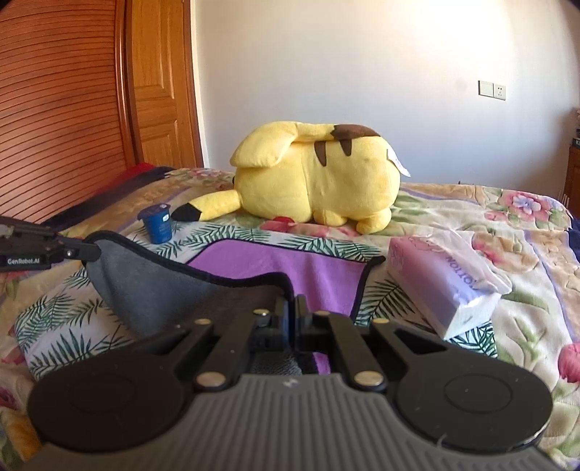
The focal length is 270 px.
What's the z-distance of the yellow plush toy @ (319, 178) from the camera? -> about 55.4 cm
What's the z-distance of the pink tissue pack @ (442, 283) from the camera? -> about 25.9 cm
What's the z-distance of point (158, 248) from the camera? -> about 48.5 cm
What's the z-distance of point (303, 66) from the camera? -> about 135.9 cm
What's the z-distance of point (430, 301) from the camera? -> about 27.5 cm
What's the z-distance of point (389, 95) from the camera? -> about 126.0 cm
